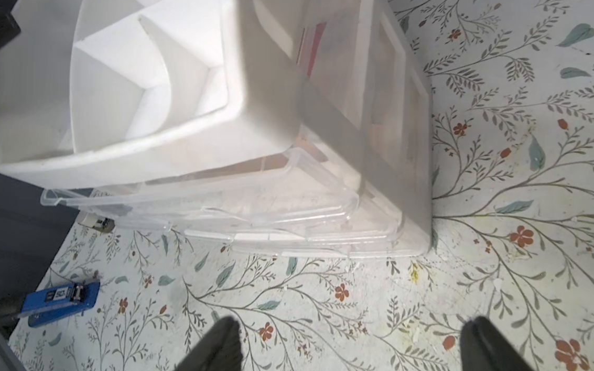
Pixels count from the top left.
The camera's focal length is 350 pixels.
What's the distance to pixel [366, 344] from the camera position? In centimeters, please. Return JSON. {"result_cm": 31.0}
Compute the depth difference, pixel [212, 320] minus pixel [471, 296]. In centimeters, please. Return JSON. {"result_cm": 15.6}
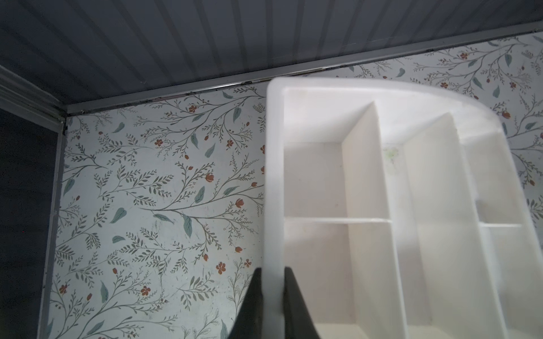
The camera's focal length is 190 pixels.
What's the distance to pixel [109, 73] from the camera position? In centimeters, please. Return JSON. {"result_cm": 37.8}
Compute the depth difference, pixel [109, 109] minus pixel [135, 254]. In centimeters, please. Return JSON. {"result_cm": 8.3}
